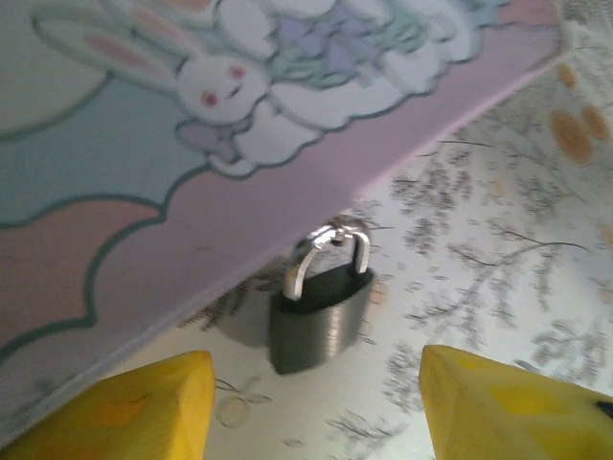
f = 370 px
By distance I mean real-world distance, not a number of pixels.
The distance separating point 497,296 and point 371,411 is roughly 8.3 cm.
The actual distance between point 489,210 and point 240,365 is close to 14.0 cm.
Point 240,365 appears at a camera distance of 11.3 cm.
